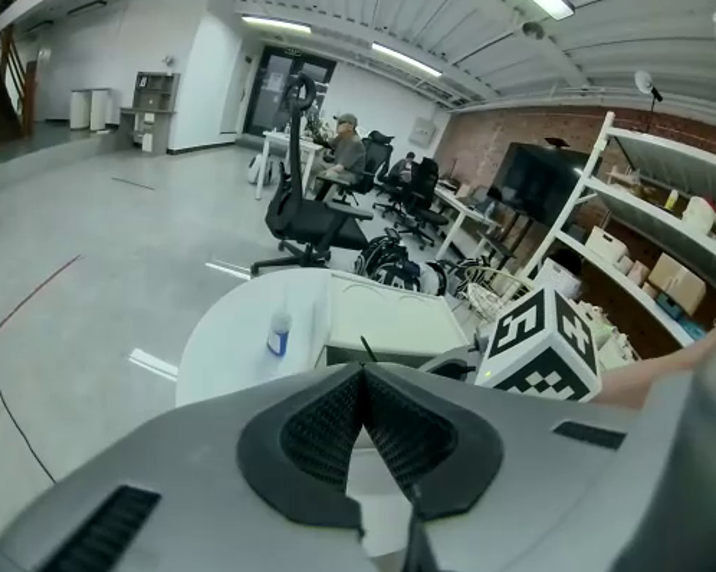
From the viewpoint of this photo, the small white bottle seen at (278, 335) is 0.27 m away.
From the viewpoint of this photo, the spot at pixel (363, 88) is 3.47 m away.
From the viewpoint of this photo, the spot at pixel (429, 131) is 4.01 m away.
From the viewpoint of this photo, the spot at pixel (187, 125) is 2.18 m away.
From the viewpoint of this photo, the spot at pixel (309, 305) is 0.40 m away.
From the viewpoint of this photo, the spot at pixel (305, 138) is 2.07 m away.
